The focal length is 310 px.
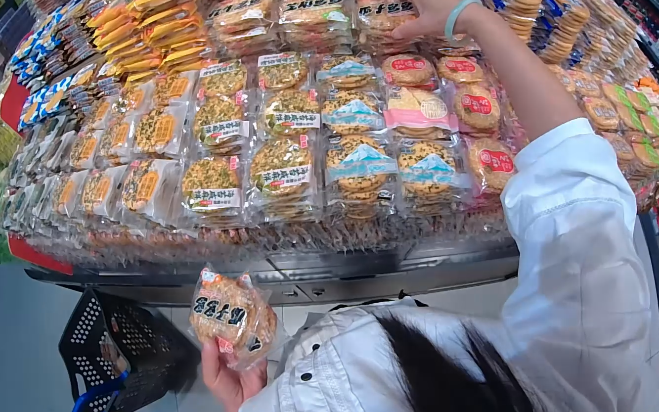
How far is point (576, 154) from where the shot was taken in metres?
0.208

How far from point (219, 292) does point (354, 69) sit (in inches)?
13.40

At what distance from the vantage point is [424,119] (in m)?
0.369

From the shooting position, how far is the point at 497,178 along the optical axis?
324mm

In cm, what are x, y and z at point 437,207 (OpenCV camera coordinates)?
(14.3, 0.2, 39.1)

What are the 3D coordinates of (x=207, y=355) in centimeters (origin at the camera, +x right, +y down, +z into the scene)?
(-13.7, 16.4, 29.0)

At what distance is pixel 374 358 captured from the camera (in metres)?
0.237

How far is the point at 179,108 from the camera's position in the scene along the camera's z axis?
38.6cm

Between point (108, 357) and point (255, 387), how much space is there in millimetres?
1260

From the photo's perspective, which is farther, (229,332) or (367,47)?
(367,47)

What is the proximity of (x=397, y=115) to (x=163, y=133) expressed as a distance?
0.316 m

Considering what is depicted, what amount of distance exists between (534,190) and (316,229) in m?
0.304

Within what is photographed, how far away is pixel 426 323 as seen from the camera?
0.788 ft

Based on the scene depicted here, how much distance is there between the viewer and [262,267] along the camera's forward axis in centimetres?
71.1

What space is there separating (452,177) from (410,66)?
18.0 centimetres

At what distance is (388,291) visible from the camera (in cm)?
144.6

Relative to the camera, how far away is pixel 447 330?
0.723ft

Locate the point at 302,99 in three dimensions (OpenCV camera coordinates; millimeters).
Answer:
(-36, -138, 380)

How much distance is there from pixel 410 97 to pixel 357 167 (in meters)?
0.131
